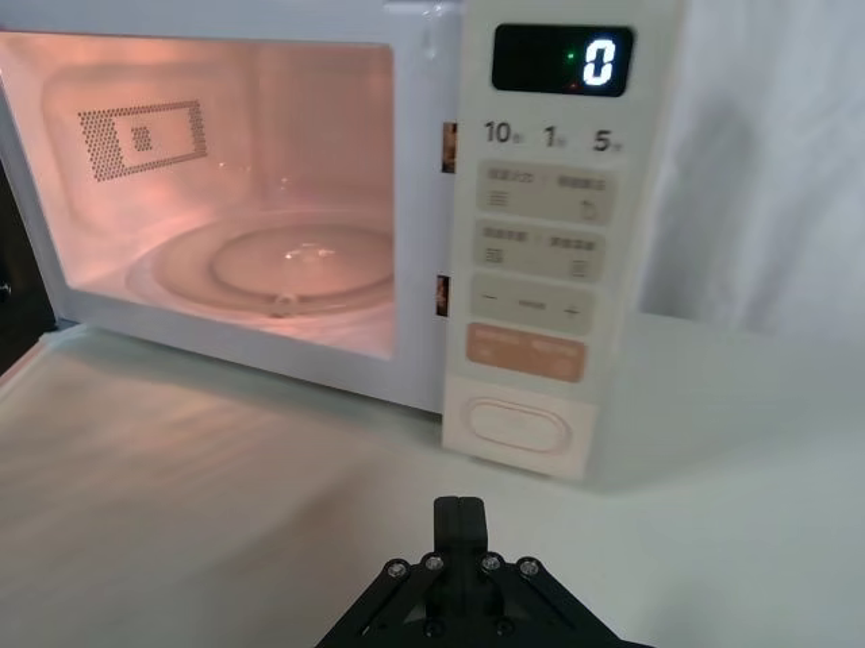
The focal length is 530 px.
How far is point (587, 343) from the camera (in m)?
0.25
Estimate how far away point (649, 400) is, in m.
0.38
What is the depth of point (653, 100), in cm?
19.8
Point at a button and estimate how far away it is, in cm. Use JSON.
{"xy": [516, 425], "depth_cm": 28.5}
